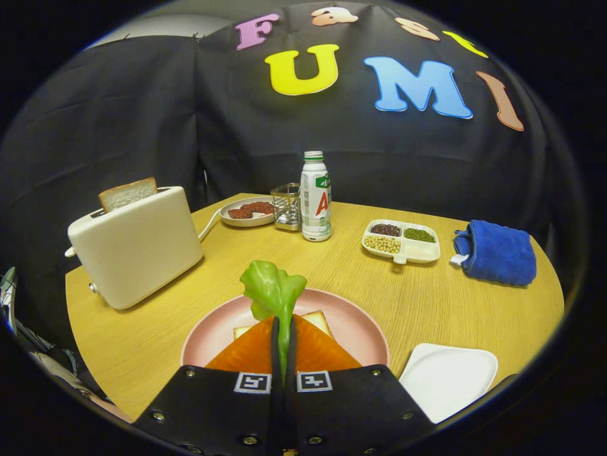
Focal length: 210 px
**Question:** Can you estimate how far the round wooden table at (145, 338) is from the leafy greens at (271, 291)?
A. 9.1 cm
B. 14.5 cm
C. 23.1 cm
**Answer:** C.

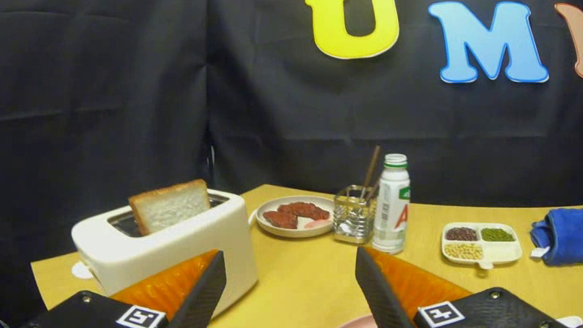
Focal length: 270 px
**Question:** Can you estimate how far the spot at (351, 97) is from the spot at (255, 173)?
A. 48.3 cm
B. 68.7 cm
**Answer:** A.

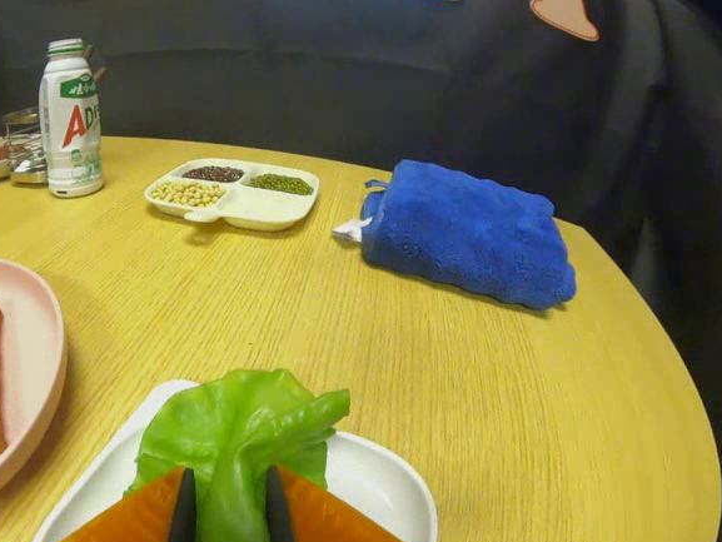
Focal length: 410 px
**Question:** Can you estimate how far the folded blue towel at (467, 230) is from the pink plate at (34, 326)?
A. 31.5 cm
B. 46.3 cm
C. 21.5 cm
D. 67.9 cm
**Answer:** A.

